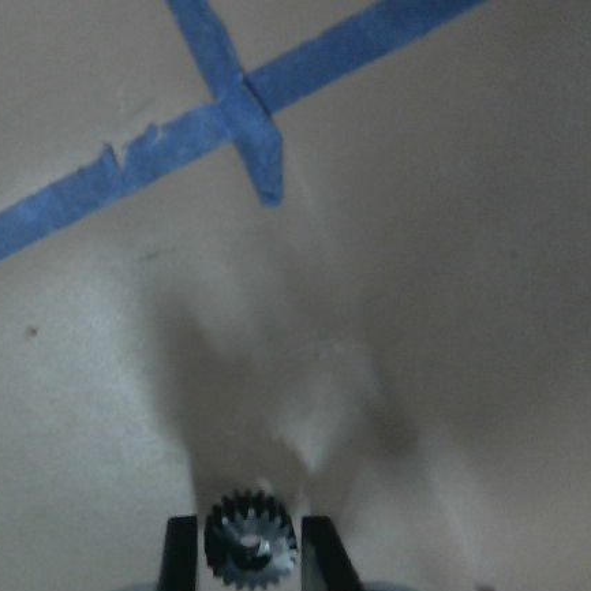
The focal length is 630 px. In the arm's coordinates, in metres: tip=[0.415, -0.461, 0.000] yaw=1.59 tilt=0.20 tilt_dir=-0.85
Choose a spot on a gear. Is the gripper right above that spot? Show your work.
Gear: at (249, 528)
Going straight down, the gripper lands at: (250, 560)
Gap right in the picture ~ 0.000 m
Gap up in the picture ~ 0.012 m
Picture right, in the arm's axes = (cos(yaw), sin(yaw)) = (cos(1.59), sin(1.59)) = (-0.019, 1.000)
Picture up, in the arm's axes = (-sin(yaw), cos(yaw)) = (-1.000, -0.019)
Move = gap right * picture right + gap up * picture up = 0.000 * (-0.019, 1.000) + 0.012 * (-1.000, -0.019) = (-0.012, 0.000) m
Target = tip + move = (0.415, -0.461) + (-0.012, 0.000) = (0.403, -0.461) m
Distance to move = sqrt((-0.012)**2 + 0.000**2) = 0.012 m
Lined up (within 0.02 m)? 0.012 < 0.02, so yes
